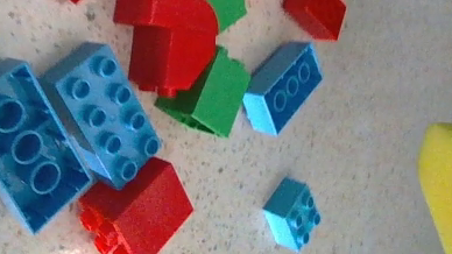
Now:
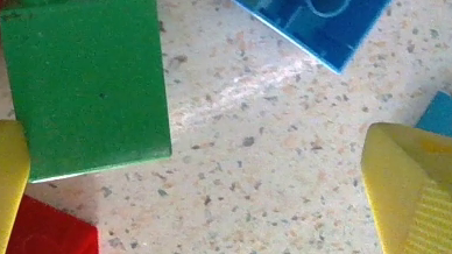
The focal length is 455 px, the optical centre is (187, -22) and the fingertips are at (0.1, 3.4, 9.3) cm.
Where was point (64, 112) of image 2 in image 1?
[219, 101]
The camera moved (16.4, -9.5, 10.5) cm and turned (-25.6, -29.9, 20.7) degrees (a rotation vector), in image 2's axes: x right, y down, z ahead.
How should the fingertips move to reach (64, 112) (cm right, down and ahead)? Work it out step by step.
In image 1: (219, 101)
Lens distortion: small
Without the rotation = (219, 101) rotated by (25.6, 29.9, -20.7) degrees = (502, -177)
Parallax in x = 502 − 64 = 438 px
Pixels from centre = 502 − 187 = 315 px
Depth = (focal length × move right − pixels from centre × move ahead) ÷ parallax = (455 × 16.4 − 315 × 10.5) ÷ 438 = (7462 − 3307.5) ÷ 438 = 4154.5 ÷ 438 = 9.5 cm
Right of the camera = (x − centre x) × depth ÷ focal length = (64 − 187) × 9.5 ÷ 455 = -2.6 cm
Down from the camera = (y − centre y) × depth ÷ focal length = (112 − (-22)) × 9.5 ÷ 455 = 2.8 cm
From the fingertips = (right, down, depth) − fingertips = (-2.6, 2.8, 9.5) − (0.1, 3.4, 9.3) = (-2.7, -0.6, 0.2) cm
Is that point where the fingertips would close? maybe
